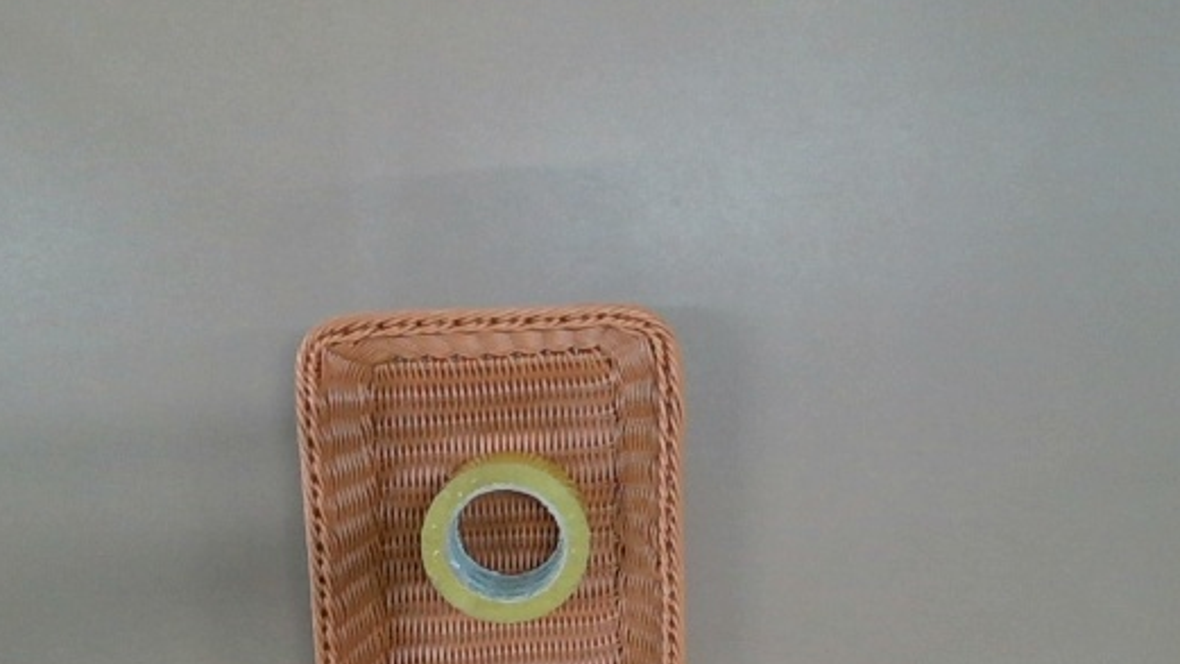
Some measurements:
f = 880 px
What width must the gripper clear to close on the tape at (x=492, y=597)?
11.2 cm
I want to know how far the tape at (x=492, y=597) is from the camera.
59.3 cm
